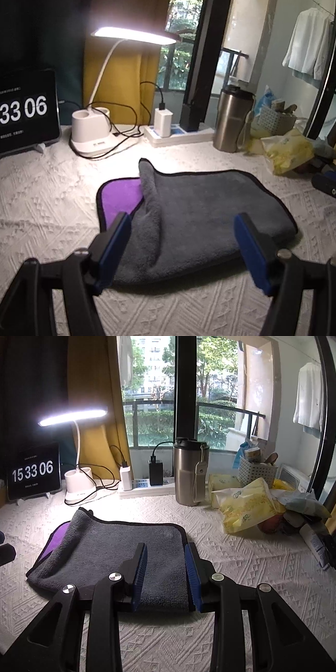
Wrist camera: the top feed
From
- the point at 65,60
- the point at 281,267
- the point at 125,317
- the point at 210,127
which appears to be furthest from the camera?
the point at 210,127

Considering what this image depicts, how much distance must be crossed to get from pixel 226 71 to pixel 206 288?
2421 millimetres

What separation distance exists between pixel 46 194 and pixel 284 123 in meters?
0.64

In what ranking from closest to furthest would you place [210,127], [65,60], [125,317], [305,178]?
1. [125,317]
2. [65,60]
3. [305,178]
4. [210,127]

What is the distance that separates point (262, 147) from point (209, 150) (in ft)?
0.49

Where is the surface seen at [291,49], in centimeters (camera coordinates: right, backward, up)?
(124.5, -135.7, 123.2)

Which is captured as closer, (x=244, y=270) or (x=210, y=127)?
(x=244, y=270)

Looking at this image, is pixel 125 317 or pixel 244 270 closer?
pixel 125 317

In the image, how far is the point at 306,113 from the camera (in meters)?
1.77

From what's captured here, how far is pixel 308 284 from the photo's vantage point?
5.6cm

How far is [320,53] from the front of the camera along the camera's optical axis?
1.04m

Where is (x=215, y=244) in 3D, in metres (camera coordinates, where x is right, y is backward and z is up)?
(0.058, -0.220, -0.096)

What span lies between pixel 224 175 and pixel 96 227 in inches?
10.28

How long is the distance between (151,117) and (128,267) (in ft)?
1.30

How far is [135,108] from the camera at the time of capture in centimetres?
45.6

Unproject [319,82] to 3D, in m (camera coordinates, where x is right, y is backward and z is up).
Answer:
(1.381, -1.204, 0.804)

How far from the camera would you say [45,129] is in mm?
371

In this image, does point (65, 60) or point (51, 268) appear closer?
point (51, 268)

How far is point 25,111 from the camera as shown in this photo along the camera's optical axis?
1.095 feet

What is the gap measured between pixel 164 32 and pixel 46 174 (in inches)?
12.87

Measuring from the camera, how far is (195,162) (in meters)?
0.42

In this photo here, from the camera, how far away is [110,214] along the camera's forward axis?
0.26m

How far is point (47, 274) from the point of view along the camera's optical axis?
0.210 ft
